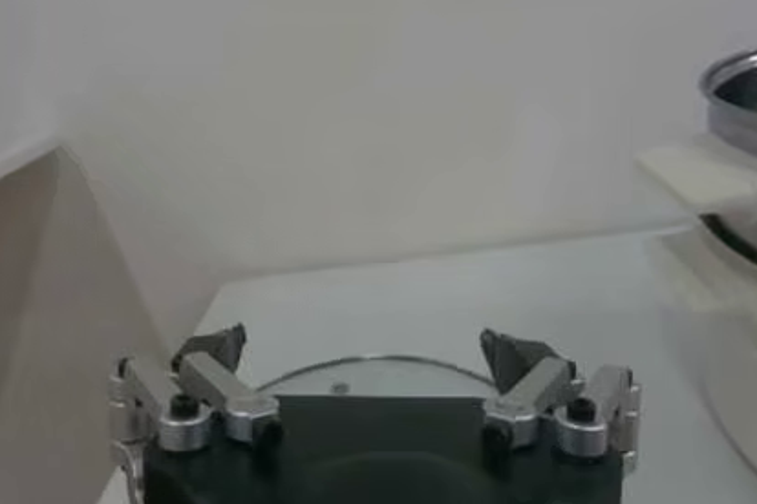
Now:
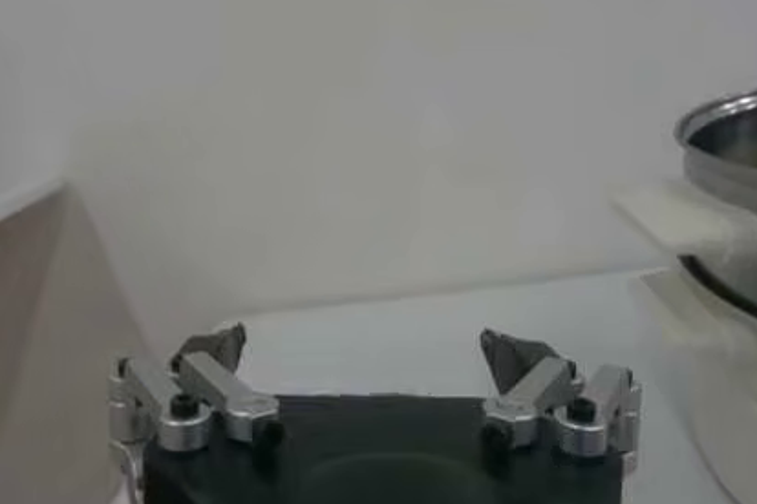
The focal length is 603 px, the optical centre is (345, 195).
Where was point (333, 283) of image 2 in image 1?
[335, 244]
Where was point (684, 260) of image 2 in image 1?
[706, 219]
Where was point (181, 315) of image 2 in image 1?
[181, 277]
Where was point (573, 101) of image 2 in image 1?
[583, 55]
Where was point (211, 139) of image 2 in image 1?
[208, 97]
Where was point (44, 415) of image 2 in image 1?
[46, 377]
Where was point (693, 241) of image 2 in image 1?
[722, 200]
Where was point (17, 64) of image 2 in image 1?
[4, 19]
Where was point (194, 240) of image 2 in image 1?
[193, 201]
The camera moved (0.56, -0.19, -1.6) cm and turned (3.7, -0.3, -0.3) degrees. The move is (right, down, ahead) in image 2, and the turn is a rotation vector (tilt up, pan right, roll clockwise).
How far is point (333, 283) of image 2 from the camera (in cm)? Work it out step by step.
Match in image 1: (335, 244)
Lens distortion: small
With the camera's turn undone = (335, 244) rotated by (-3.7, 0.3, 0.3) degrees = (338, 283)
Parallax in x = 338 − 333 = 5 px, too small to triangulate
Depth ≈ 68.0 cm
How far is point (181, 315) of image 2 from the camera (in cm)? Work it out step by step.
Match in image 1: (181, 277)
Lens distortion: small
With the camera's turn undone = (181, 277) rotated by (-3.7, 0.3, 0.3) degrees = (182, 316)
Parallax in x = 182 − 181 = 1 px, too small to triangulate
Depth ≈ 71.8 cm
